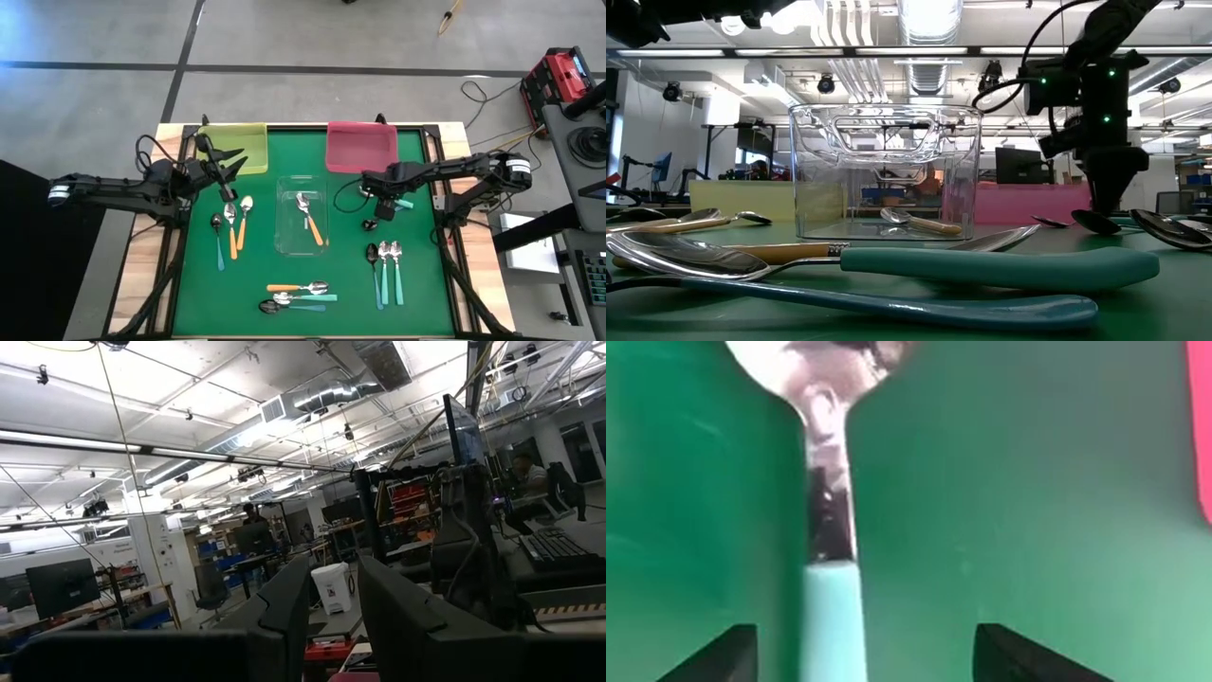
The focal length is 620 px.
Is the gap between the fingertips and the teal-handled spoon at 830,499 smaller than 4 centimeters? yes
